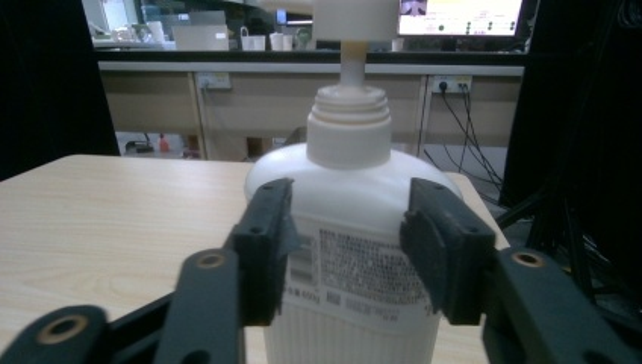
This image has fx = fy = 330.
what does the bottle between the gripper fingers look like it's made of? white plastic
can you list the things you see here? pump bottle, gripper fingers, table, desk, screen, cables, wall outlets
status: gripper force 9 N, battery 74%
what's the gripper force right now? 9 N
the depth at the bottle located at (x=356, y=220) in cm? Roughly 12.5 centimeters
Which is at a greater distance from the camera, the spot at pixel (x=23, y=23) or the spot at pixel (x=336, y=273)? The spot at pixel (x=23, y=23)
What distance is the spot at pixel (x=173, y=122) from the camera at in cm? Roughly 188.6 centimeters
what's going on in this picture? a dark two-fingered gripper is around a white pump bottle on a light wooden table, with a cluttered desk and a screen in the background.
